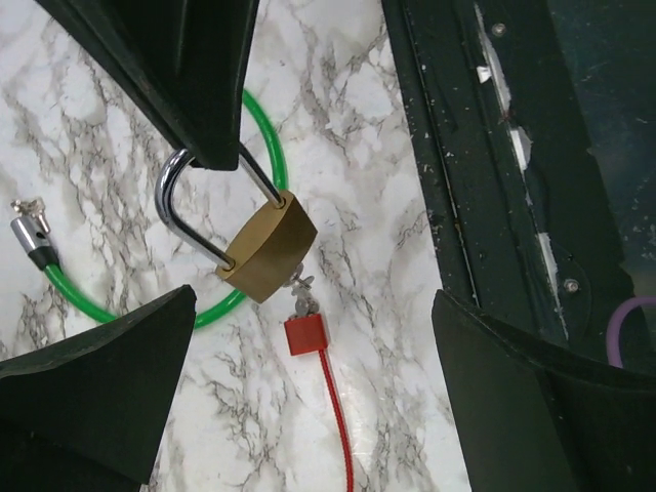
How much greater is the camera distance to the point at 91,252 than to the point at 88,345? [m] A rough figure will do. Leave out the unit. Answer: 0.32
